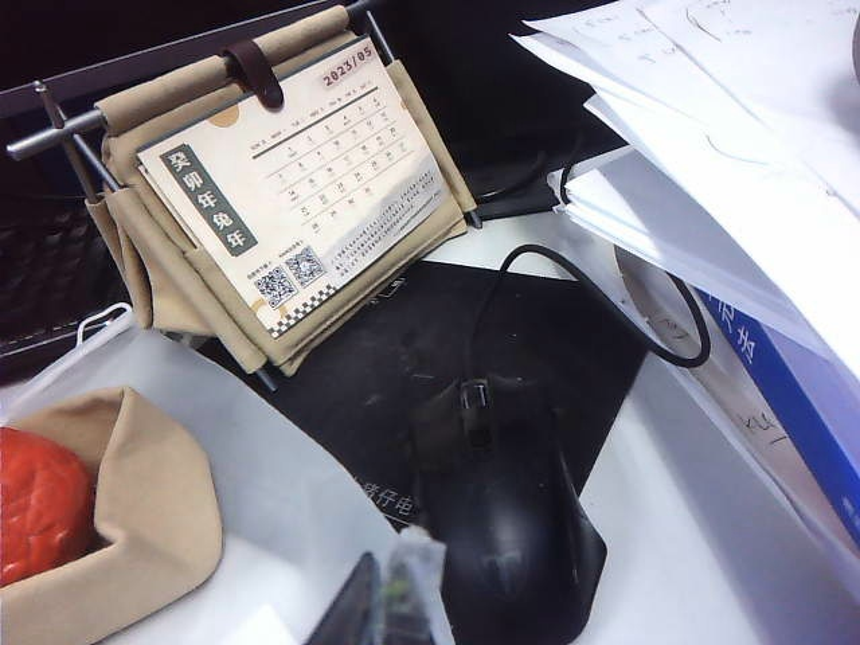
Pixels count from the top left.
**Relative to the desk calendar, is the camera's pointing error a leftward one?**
No.

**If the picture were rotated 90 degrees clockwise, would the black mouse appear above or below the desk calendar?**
Below.

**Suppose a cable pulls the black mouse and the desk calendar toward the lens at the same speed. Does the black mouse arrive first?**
Yes.

